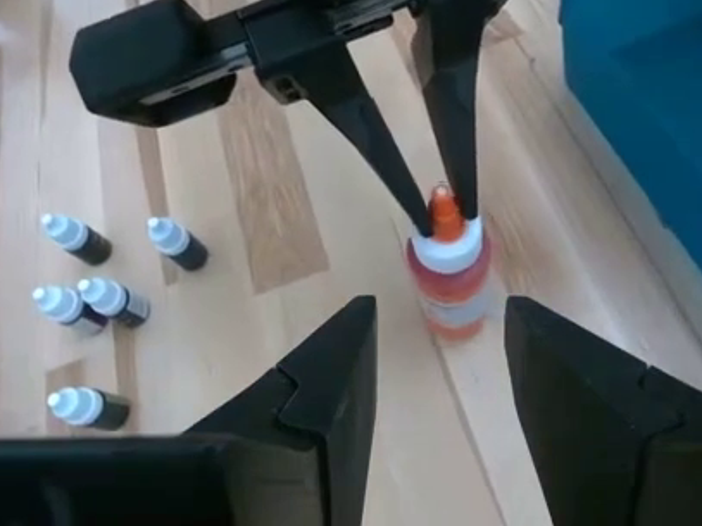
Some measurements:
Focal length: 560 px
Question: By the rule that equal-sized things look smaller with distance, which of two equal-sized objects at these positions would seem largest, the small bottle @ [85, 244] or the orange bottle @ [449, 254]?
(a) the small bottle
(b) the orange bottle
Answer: b

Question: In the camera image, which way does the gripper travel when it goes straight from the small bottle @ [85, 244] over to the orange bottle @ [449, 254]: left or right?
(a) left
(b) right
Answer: b

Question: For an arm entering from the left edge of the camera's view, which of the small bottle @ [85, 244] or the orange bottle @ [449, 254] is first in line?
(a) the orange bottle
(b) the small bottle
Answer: b

